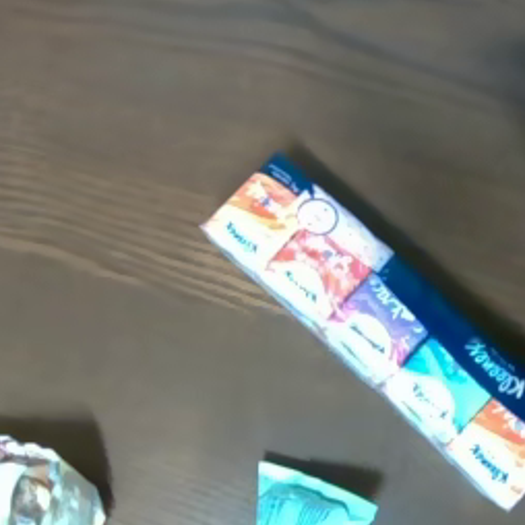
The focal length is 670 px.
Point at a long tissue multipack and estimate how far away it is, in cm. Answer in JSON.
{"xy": [468, 397], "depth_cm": 41.0}
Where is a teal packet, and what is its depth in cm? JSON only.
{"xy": [313, 515], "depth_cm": 42.4}
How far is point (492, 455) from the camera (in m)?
0.404
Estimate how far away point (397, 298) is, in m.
0.428
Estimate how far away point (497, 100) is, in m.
0.517
